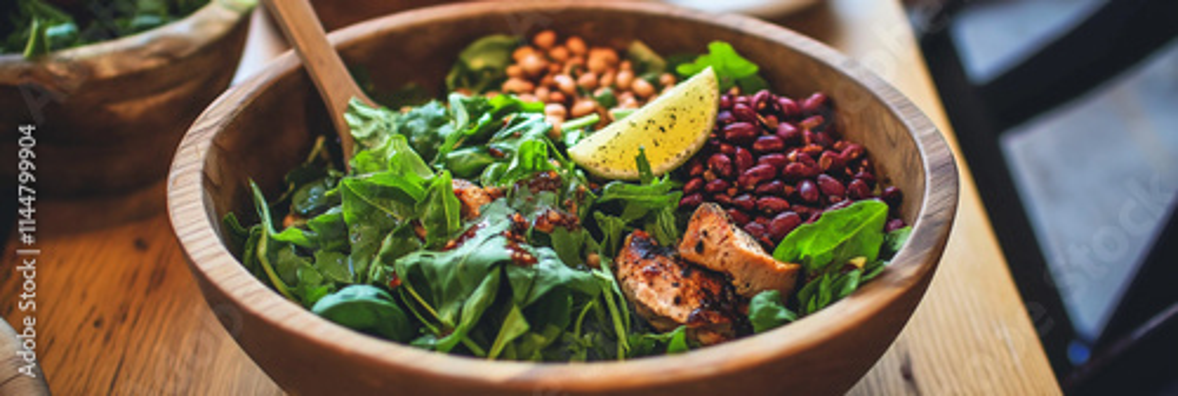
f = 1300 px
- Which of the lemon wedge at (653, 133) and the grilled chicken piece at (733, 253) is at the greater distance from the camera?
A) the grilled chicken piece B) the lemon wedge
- B
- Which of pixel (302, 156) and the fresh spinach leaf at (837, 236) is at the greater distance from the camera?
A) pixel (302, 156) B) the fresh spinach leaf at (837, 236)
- A
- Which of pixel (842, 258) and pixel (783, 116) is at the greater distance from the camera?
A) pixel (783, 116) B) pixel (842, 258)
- A
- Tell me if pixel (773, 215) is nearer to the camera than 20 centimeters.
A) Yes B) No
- B
